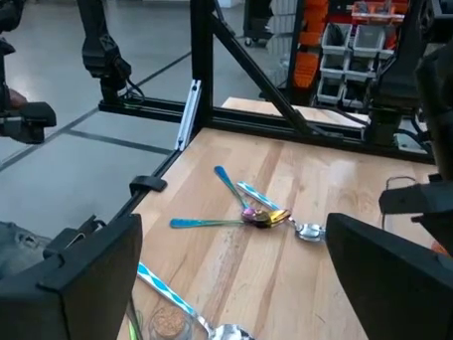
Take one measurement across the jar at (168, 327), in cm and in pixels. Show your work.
Real size: about 4.5 cm
Edge pixels: (149, 327), (191, 327)
Size in pixels = 191 - 149 = 42 px
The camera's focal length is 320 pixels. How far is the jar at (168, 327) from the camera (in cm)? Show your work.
Depth = focal length * real size / size in pixels = 320 * 4.5 / 42 = 34.3 cm
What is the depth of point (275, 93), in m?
0.622
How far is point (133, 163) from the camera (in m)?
2.047
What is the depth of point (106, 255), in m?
0.077
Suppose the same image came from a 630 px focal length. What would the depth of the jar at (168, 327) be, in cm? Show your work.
Depth = focal length * real size / size in pixels = 630 * 4.5 / 42 = 67.5 cm
